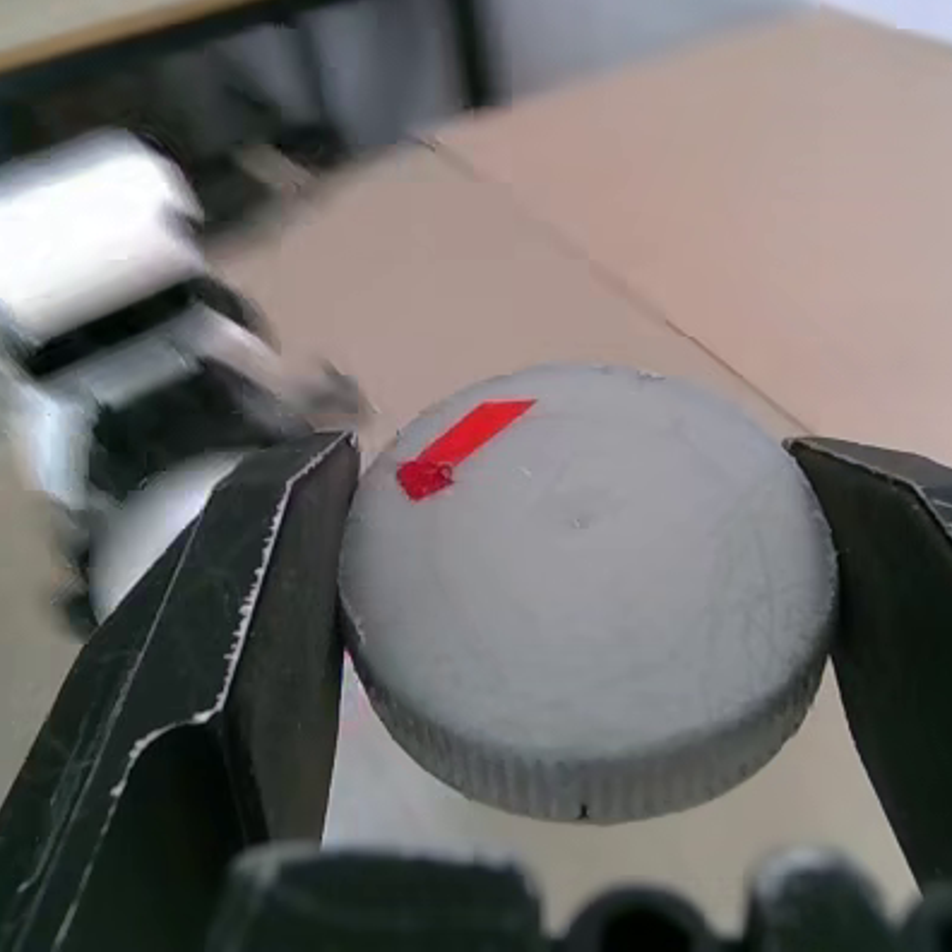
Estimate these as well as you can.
The width of the lid is 4.4 cm.
Measured from the camera, the lid is 8.2 cm away.
